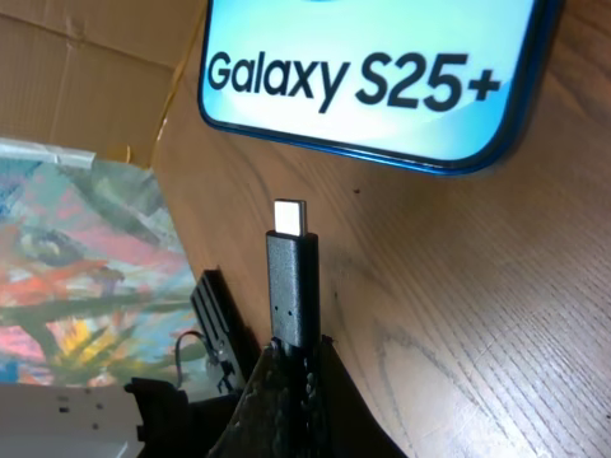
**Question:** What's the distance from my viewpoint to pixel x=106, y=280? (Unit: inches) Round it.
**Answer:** Somewhere near 39 inches.

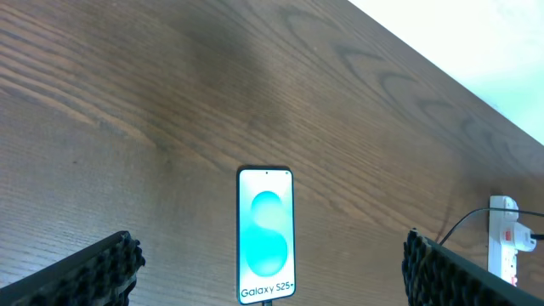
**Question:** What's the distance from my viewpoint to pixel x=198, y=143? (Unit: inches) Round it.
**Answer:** Somewhere near 13 inches.

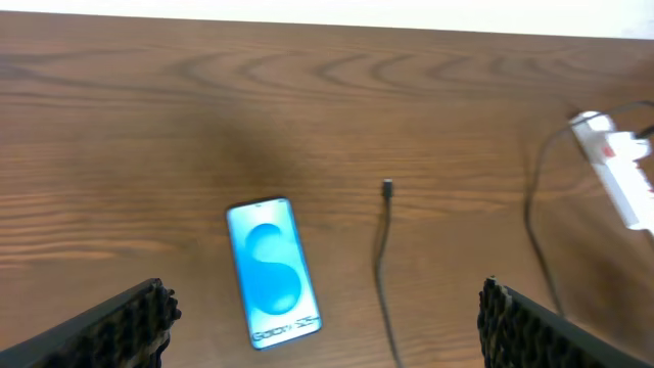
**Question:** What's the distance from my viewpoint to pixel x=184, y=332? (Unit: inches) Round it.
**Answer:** Somewhere near 13 inches.

